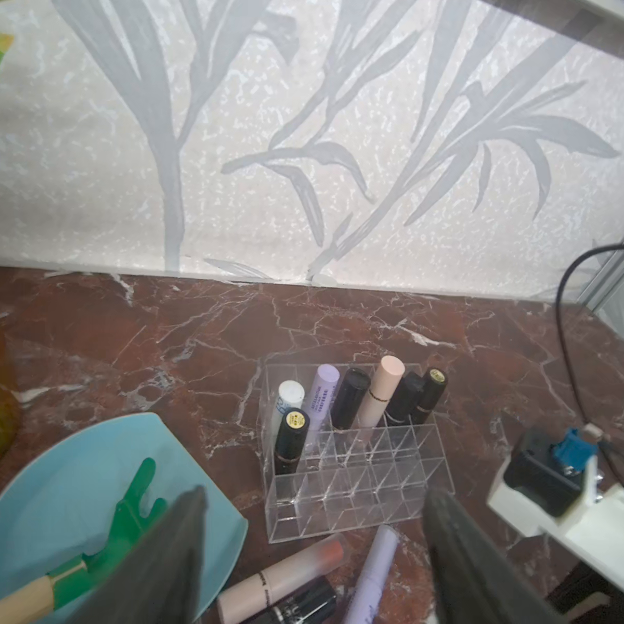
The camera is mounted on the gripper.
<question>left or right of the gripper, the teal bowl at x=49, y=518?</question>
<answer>left</answer>
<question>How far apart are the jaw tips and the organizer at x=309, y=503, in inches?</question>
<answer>8.2 inches</answer>
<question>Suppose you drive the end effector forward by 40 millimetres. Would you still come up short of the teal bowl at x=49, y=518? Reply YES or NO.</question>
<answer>YES</answer>
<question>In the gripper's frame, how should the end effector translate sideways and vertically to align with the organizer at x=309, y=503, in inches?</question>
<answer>left by 0.1 inches; down by 6.6 inches</answer>
